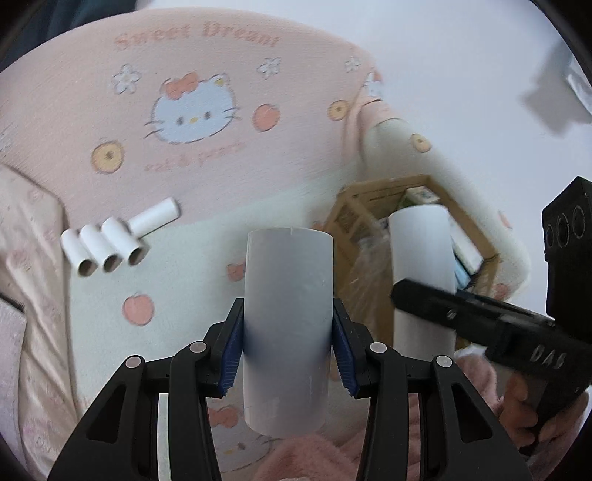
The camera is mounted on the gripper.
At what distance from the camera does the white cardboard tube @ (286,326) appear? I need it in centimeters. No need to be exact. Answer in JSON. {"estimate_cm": 9}
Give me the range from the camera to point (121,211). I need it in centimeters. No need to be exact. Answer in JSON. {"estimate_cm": 36}
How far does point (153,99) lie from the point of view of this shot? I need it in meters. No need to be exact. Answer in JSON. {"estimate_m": 0.30}
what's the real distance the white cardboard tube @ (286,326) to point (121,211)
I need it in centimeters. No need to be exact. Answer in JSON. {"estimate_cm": 45}
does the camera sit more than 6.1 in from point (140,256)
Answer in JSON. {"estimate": true}
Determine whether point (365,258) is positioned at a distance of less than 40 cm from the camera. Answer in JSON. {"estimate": true}
